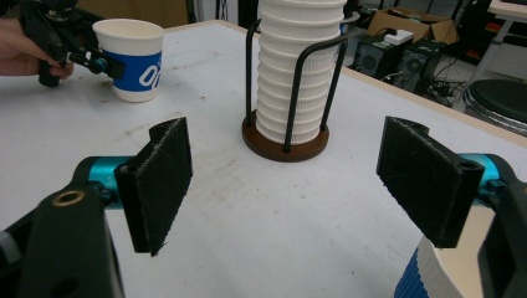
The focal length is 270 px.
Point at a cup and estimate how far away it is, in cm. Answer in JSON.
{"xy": [131, 37], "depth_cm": 31.9}
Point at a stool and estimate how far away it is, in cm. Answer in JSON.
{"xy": [495, 97], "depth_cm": 90.6}
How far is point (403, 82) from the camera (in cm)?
162.1
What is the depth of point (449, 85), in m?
1.824
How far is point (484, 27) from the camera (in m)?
2.166
